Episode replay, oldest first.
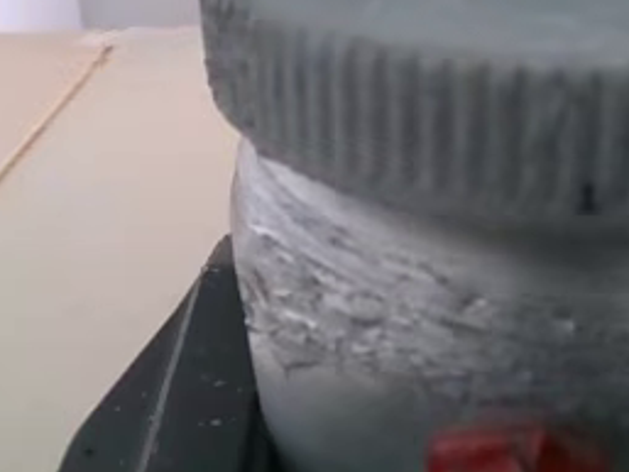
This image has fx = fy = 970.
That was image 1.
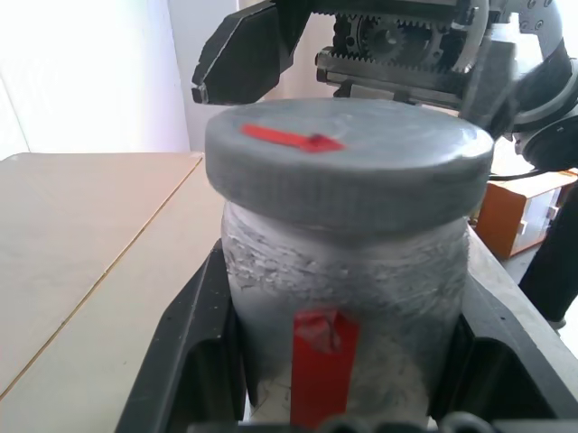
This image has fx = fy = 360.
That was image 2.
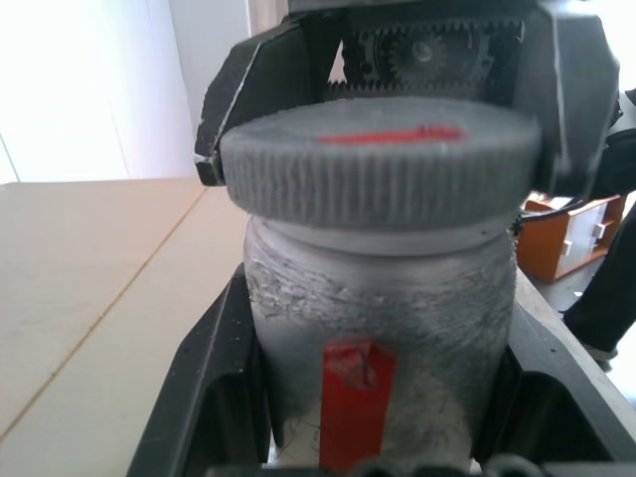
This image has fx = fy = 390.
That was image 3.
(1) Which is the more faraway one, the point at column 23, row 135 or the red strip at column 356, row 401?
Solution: The point at column 23, row 135 is farther.
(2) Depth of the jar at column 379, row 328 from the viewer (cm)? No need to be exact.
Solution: Around 5cm.
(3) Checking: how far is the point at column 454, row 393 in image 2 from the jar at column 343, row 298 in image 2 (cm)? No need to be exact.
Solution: About 3cm, straight-line.
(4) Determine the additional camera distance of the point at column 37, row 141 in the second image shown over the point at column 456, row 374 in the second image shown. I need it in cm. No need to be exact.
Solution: Around 73cm deeper.
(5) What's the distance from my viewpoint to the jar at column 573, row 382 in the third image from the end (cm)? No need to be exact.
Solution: 5cm.
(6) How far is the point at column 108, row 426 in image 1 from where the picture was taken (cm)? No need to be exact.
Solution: It's about 7cm away.
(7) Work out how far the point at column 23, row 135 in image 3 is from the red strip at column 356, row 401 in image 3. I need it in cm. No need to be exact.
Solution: It's about 98cm.
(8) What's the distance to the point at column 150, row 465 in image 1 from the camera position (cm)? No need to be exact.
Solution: Around 6cm.
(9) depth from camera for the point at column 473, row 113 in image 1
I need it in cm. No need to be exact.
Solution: 5cm.
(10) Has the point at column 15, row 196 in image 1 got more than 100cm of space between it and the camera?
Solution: No.
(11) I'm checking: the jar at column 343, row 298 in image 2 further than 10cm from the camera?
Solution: No.
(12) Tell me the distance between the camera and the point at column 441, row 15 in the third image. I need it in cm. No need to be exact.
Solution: The camera is 9cm from the point at column 441, row 15 in the third image.
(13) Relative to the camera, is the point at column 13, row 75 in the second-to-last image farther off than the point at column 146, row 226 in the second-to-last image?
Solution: Yes.
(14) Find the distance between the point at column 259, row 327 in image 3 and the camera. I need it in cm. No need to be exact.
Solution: I'd say 6cm.
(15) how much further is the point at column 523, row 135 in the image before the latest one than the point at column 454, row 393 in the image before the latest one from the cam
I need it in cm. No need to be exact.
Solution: Close to 21cm.
